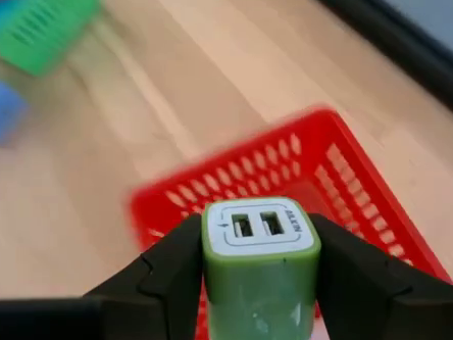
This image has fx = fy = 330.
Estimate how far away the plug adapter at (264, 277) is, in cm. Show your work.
Actual size ≈ 3.0 cm
Edges: (205, 280), (315, 275)
Size in pixels = sqrt((315 - 205)^2 + (280 - 275)^2) = 110 px
Depth = focal length * actual size / size in pixels = 330 * 3.0 / 110 = 9.0 cm
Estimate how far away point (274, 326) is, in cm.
9.4
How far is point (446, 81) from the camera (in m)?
0.215
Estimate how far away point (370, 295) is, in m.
0.066
